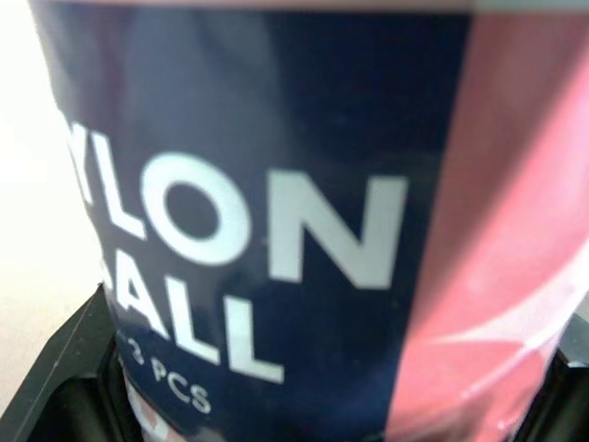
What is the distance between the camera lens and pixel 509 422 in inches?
2.45

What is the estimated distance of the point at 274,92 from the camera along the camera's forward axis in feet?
0.119

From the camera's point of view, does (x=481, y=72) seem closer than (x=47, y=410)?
Yes

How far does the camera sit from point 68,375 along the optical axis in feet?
0.194

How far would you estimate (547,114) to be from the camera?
0.039m

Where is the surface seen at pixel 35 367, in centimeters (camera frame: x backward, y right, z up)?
(-6.1, -3.9, -2.2)

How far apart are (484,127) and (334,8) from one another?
17 millimetres

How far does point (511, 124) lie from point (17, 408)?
71mm

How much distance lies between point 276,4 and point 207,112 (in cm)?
1.1

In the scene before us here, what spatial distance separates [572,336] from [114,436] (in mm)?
73

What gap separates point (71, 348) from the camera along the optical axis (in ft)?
0.207

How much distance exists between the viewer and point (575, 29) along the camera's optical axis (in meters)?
0.037

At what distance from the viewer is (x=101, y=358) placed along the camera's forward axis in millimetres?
61

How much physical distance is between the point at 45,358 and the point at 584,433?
3.22 inches

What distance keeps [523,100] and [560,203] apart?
0.55 inches

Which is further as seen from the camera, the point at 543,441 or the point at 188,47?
the point at 543,441

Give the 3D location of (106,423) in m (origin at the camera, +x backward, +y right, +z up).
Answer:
(-0.063, -0.029, -0.032)

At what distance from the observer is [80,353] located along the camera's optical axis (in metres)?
0.062

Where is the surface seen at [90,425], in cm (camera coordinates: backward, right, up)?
(-6.2, -3.1, -3.1)

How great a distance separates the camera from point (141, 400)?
63 millimetres

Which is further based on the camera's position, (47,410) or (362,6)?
(47,410)
